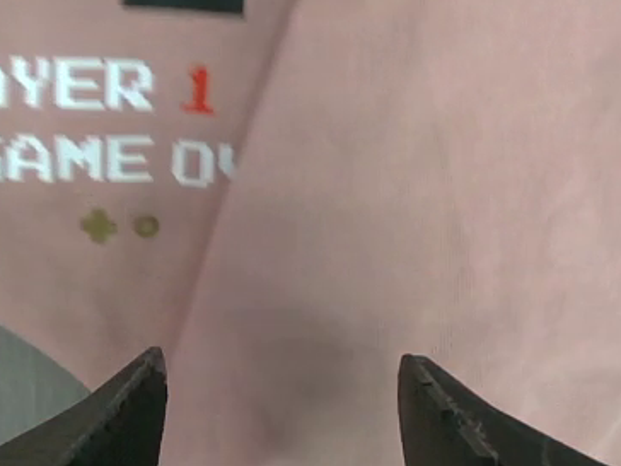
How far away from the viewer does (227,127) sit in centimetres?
19.0

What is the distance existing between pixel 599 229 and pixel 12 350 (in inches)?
7.60

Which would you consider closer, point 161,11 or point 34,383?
point 161,11

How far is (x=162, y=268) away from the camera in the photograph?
0.672 ft

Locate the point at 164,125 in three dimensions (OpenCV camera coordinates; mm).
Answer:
(-41, -30, 190)

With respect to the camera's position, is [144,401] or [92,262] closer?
[144,401]

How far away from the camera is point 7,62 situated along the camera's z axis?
0.182 m

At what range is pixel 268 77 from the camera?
17.8 cm

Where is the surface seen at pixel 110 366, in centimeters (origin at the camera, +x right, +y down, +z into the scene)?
(-6.5, 4.3, 21.4)

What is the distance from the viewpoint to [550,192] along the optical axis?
0.185 m

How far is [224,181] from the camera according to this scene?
7.73 inches

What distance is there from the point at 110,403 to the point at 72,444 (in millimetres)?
19

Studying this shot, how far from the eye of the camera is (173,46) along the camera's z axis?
183 millimetres

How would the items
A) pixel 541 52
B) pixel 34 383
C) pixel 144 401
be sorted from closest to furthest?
pixel 144 401
pixel 541 52
pixel 34 383

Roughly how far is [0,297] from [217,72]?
0.094 m

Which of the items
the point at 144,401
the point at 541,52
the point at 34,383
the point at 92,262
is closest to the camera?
the point at 144,401

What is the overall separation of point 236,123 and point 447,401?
10.8 cm

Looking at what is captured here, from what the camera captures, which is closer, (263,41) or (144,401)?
(144,401)

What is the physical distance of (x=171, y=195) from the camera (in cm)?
19.7

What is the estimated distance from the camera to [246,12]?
0.181 m

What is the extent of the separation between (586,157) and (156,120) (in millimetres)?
118

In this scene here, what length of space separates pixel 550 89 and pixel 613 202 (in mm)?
36

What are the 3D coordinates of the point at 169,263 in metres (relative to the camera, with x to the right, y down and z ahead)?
(-0.043, 0.009, 0.204)
